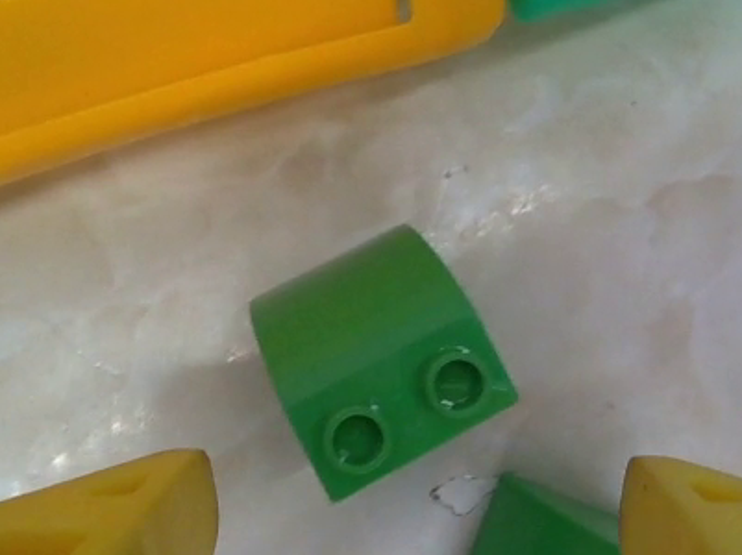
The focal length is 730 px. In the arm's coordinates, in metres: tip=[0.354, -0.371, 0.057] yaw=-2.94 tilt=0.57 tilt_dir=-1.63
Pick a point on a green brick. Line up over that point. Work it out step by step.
Green brick: pixel (380, 376)
Spot straight below the gripper: (407, 470)
Error right in the picture ≈ -0.004 m
Error up in the picture ≈ 0.013 m
Picture right, in the arm's axes = (cos(yaw), sin(yaw)) = (cos(-2.94), sin(-2.94)) = (-0.980, -0.200)
Picture up, in the arm's axes = (-sin(yaw), cos(yaw)) = (0.200, -0.980)
Move = error right × picture right + error up × picture up = -0.004 × (-0.980, -0.200) + 0.013 × (0.200, -0.980) = (0.007, -0.012) m
Goal = tip + move = (0.354, -0.371) + (0.007, -0.012) = (0.361, -0.383) m
Distance to move = √(0.007² + (-0.012)²) = 0.014 m
Lined up before moving (within 0.02 m)? 0.014 < 0.02, so yes
